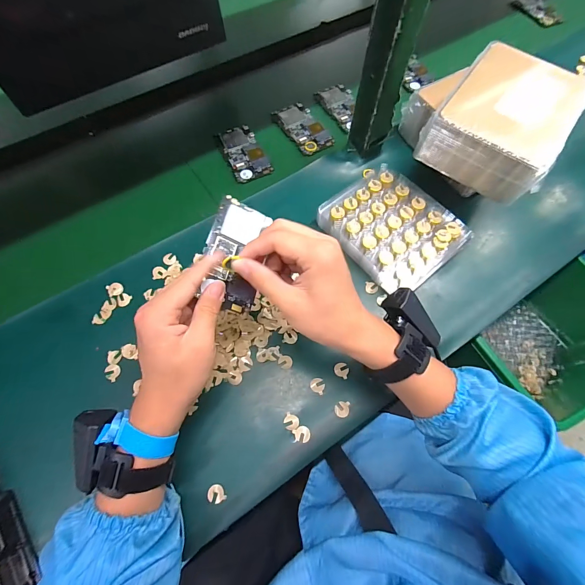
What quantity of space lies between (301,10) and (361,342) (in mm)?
949

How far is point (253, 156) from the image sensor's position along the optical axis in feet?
1.769

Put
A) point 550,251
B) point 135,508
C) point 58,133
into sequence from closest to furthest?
point 135,508 < point 550,251 < point 58,133

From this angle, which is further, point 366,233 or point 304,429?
point 366,233

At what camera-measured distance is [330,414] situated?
1.228ft

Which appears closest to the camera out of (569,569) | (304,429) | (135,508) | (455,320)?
(569,569)

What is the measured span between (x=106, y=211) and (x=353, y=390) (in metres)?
0.473

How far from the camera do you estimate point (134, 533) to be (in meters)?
0.263

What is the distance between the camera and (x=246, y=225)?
35.5cm

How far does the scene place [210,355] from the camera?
284mm

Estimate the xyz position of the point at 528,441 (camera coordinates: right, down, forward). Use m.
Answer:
(0.219, 0.139, 0.290)

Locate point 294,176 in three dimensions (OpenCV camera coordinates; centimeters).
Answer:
(0.3, -18.1, 49.0)

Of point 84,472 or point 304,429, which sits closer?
point 84,472

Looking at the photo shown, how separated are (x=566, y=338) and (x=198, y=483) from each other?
84.1 cm

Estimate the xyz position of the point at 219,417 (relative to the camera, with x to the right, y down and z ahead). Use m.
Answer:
(-0.087, 0.150, 0.374)

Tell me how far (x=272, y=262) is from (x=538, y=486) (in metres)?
0.304

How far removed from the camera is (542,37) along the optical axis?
709 millimetres

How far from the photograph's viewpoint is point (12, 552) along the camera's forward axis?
30.7 cm

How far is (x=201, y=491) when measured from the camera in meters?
0.343

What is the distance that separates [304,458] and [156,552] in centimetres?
16.1

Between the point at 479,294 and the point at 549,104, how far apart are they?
0.242 metres

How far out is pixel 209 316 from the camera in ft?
0.967

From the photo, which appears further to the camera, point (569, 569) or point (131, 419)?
point (131, 419)
